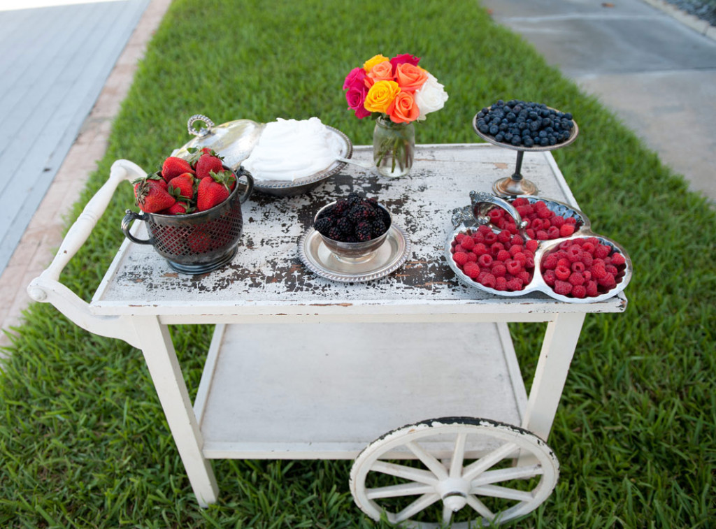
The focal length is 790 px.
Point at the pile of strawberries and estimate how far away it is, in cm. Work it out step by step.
Location: (185, 184)
Edges: (135, 198), (232, 172)
Apparent span = √((232 − 135)² + (198 − 172)²) = 100 px
Physical span ≈ 14.6 cm
Distance from the camera = focal length × physical span ÷ apparent span = 790 × 14.6 ÷ 100 = 115.3 cm
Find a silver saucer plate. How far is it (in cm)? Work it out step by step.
Location: (354, 270)
Edges: (300, 258), (409, 254)
Apparent span = √((409 − 300)² + (258 − 254)²) = 109 px
Physical span ≈ 17.1 cm
Distance from the camera = focal length × physical span ÷ apparent span = 790 × 17.1 ÷ 109 = 123.9 cm
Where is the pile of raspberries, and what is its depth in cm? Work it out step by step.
Location: (535, 221)
Edges: (487, 212), (577, 228)
Apparent span = √((577 − 487)² + (228 − 212)²) = 91 px
Physical span ≈ 14.7 cm
Distance from the camera = focal length × physical span ÷ apparent span = 790 × 14.7 ÷ 91 = 127.6 cm
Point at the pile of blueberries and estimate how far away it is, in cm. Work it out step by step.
Location: (525, 124)
Edges: (476, 119), (573, 128)
Apparent span = √((573 − 476)² + (128 − 119)²) = 97 px
Physical span ≈ 16.7 cm
Distance from the camera = focal length × physical span ÷ apparent span = 790 × 16.7 ÷ 97 = 136.0 cm
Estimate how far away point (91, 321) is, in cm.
118.9
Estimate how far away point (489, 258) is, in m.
1.182
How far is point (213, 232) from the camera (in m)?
1.163
